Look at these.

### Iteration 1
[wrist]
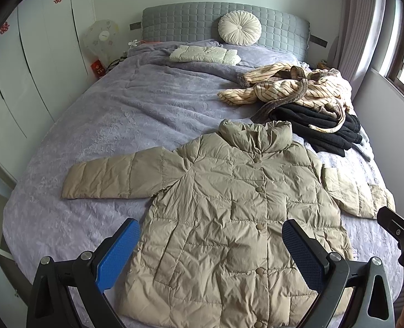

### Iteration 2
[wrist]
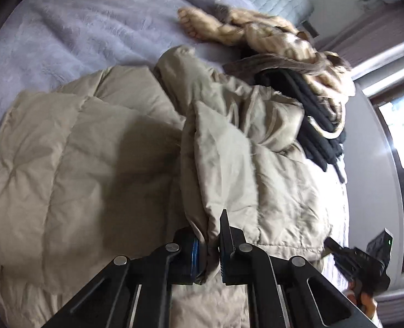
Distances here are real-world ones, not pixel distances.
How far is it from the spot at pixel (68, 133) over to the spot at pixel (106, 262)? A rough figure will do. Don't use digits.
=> Eleven centimetres.
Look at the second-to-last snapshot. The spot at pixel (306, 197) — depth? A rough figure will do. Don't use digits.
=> Forty centimetres.
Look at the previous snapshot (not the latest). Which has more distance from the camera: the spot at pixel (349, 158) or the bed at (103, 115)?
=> The bed at (103, 115).
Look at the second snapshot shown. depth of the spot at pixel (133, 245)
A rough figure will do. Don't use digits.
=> Eleven centimetres.
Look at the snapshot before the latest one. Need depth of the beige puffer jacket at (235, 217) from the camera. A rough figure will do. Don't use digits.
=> Thirty-eight centimetres.
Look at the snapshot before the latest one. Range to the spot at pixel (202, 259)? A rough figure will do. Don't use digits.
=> Thirty-two centimetres.
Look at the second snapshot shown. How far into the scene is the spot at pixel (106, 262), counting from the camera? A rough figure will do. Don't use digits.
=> Nine centimetres.
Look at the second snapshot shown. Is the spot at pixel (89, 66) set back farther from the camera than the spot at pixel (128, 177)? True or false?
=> True.
